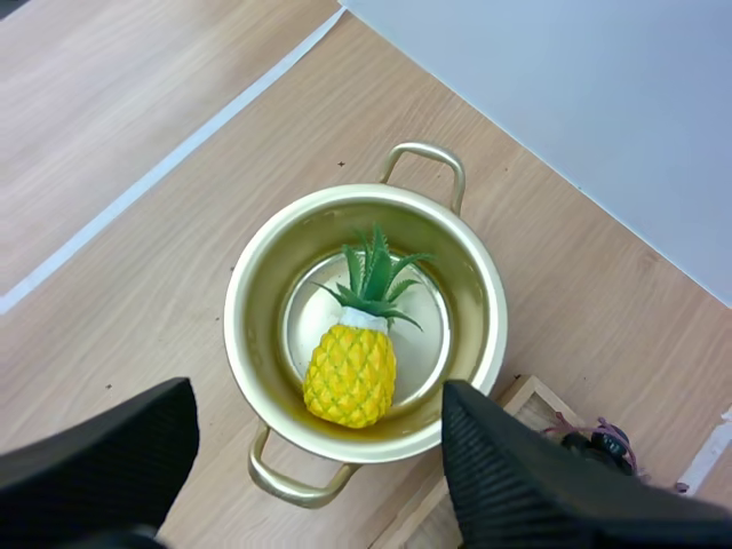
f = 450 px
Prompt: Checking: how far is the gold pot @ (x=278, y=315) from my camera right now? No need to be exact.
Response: 32 centimetres

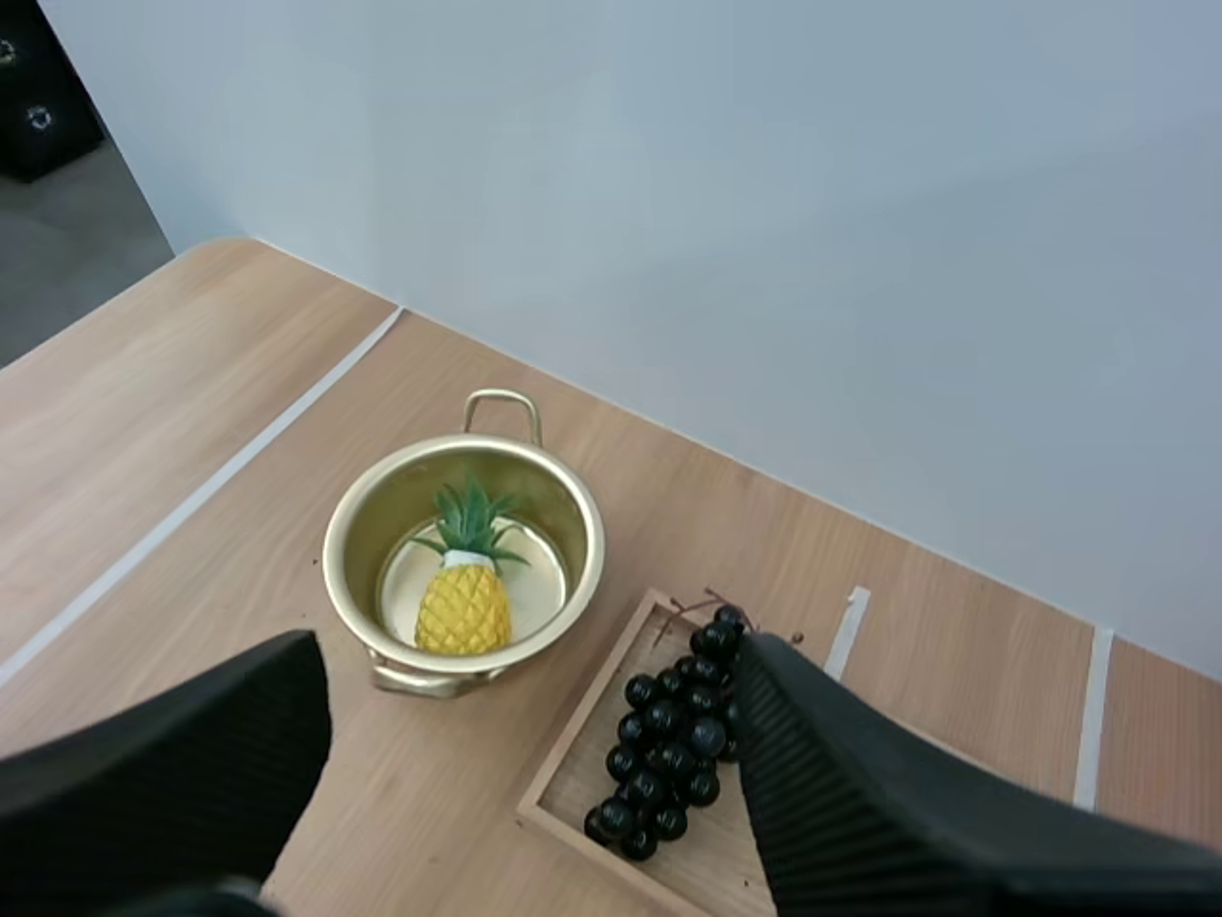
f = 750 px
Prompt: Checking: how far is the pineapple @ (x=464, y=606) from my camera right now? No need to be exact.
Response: 44 centimetres

